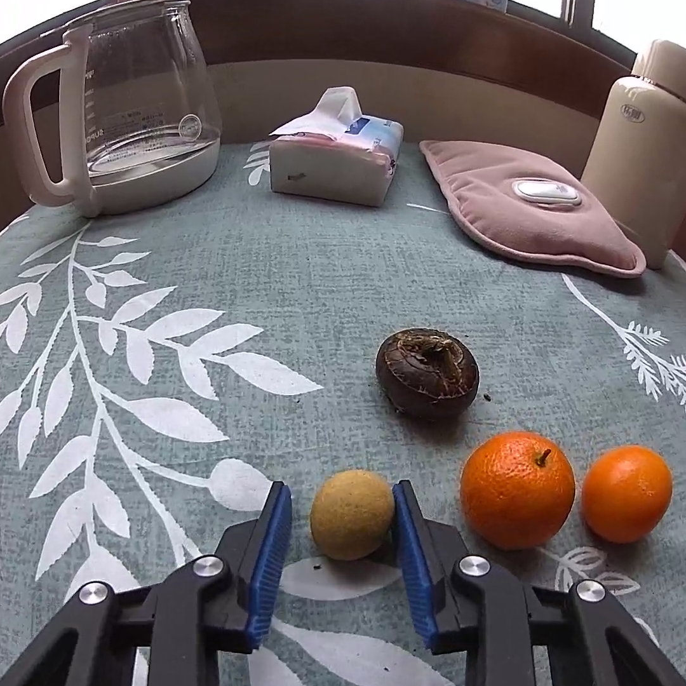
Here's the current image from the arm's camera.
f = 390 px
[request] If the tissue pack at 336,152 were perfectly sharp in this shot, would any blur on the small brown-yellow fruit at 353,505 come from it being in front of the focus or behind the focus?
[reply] in front of the focus
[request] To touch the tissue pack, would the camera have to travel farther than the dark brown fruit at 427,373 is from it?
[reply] yes
